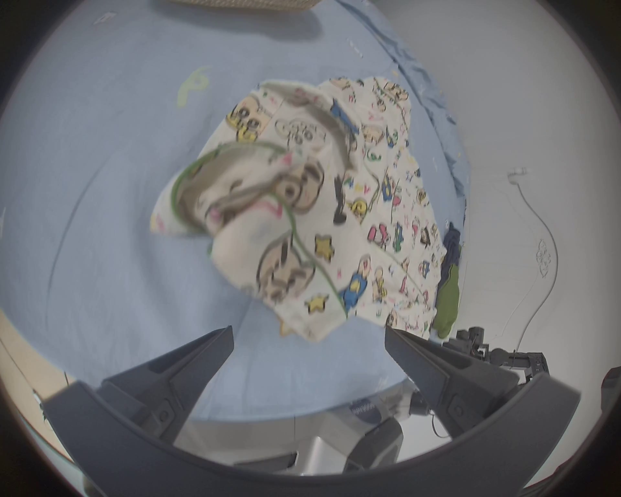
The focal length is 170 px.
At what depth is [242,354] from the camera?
0.400 ft

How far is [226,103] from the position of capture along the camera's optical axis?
0.101 meters

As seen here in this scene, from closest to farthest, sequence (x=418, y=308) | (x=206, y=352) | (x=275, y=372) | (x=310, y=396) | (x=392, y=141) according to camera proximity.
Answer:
(x=206, y=352), (x=275, y=372), (x=310, y=396), (x=392, y=141), (x=418, y=308)

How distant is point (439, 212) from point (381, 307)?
413 millimetres

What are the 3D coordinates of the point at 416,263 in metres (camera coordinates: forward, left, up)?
(0.316, -0.224, -0.031)

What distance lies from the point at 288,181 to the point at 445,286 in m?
0.605

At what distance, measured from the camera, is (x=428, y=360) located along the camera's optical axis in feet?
0.171

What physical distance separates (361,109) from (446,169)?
2.146ft

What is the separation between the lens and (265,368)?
5.30 inches

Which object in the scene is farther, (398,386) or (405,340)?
(398,386)

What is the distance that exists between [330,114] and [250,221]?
0.134m

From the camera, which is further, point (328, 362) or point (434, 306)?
point (434, 306)

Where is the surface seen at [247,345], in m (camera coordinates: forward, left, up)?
(0.125, 0.053, -0.082)

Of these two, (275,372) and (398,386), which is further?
(398,386)

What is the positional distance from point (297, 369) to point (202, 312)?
117mm

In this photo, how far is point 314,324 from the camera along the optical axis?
0.502ft

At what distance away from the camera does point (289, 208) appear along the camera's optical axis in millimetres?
82

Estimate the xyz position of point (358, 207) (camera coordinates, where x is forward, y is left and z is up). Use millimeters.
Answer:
(179, -53, 46)

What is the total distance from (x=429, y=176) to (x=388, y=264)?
0.341m

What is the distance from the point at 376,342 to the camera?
0.247 m

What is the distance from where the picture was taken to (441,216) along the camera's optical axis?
0.464 metres

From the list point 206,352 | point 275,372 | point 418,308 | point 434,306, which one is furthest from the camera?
point 434,306

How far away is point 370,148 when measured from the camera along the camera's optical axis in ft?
0.601
